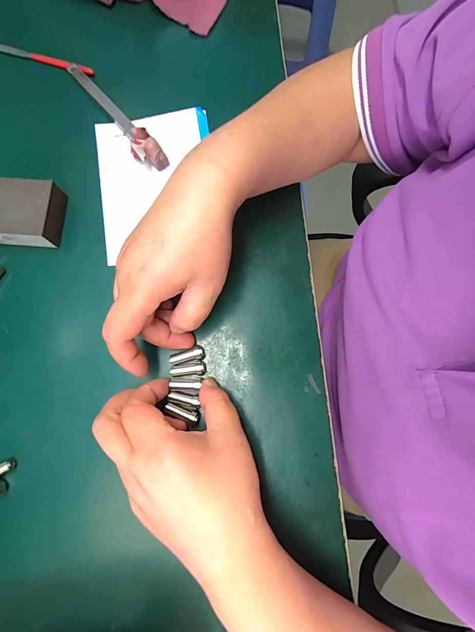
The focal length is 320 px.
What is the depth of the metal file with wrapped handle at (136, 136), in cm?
29.2
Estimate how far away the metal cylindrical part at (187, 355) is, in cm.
25.4
